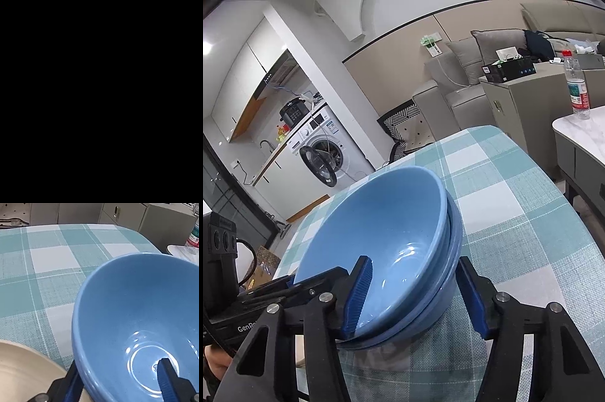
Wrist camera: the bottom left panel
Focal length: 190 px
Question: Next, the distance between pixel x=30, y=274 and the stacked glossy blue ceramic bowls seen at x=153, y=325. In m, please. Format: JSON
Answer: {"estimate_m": 0.199}

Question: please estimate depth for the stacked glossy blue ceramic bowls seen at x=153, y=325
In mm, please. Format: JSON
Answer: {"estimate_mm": 190}

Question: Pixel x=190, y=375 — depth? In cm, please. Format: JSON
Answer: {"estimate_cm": 16.1}

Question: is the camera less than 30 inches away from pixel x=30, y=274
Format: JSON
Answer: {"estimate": true}

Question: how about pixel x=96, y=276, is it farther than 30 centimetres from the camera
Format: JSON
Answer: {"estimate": false}

